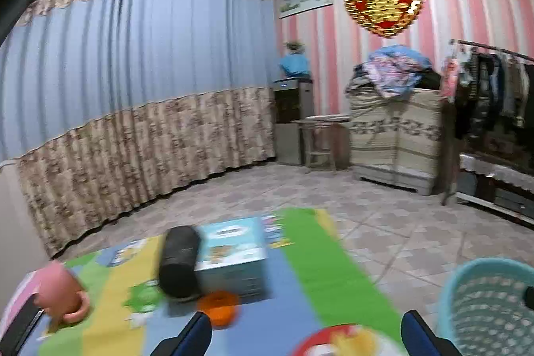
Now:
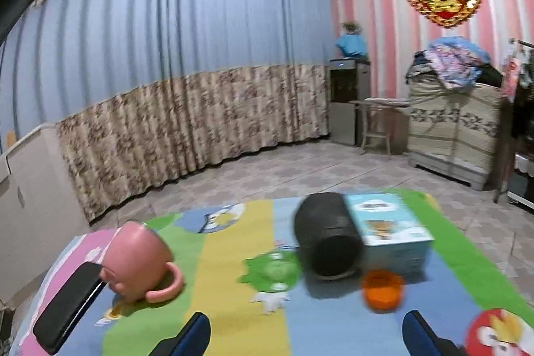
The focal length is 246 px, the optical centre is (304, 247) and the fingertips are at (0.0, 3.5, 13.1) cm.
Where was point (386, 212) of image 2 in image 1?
[234, 236]
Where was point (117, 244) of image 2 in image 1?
[44, 279]
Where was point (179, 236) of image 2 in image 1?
[95, 270]
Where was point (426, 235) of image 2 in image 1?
[257, 255]
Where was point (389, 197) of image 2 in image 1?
[249, 221]
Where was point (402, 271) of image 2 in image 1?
[241, 291]
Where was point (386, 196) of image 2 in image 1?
[248, 220]
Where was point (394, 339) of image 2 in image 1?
[218, 353]
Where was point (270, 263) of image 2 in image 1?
[145, 289]
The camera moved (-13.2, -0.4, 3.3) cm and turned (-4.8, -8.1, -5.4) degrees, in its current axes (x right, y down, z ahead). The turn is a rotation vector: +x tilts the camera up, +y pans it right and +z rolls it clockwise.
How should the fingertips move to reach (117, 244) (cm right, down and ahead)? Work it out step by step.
Same point in image 1: (44, 279)
Lens distortion: too large to triangulate
Depth: about 20.3 cm
Right of the camera: about -19.8 cm
Down from the camera: about -0.2 cm
From the fingertips = (right, down, depth) - fingertips = (-19.8, -0.2, 20.3) - (0.0, 3.5, 13.1) = (-19.8, -3.7, 7.2) cm
Is that point where the fingertips would close? no
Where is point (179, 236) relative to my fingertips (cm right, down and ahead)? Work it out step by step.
Same point in image 1: (95, 270)
Lens distortion: too large to triangulate
Depth: about 32.1 cm
Right of the camera: about -18.0 cm
Down from the camera: about -1.6 cm
From the fingertips = (right, down, depth) - fingertips = (-18.0, -1.6, 32.1) - (0.0, 3.5, 13.1) = (-18.0, -5.1, 19.0) cm
Is that point where the fingertips would close? no
